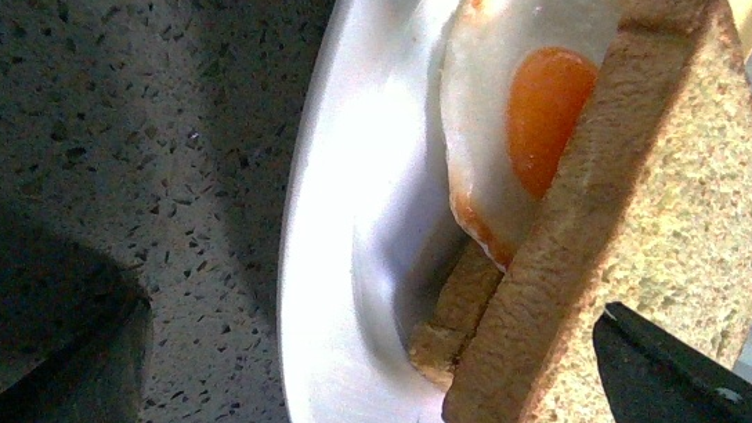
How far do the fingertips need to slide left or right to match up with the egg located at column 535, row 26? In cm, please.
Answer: I'd say 4.7cm right.
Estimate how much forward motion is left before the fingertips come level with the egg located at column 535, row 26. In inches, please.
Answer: Approx. 2.7in.
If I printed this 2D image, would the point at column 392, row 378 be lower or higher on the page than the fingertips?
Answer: In the 2D image, the point at column 392, row 378 appears lower than the fingertips.
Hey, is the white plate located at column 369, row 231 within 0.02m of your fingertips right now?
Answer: No.
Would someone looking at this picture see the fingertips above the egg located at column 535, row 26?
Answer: No.
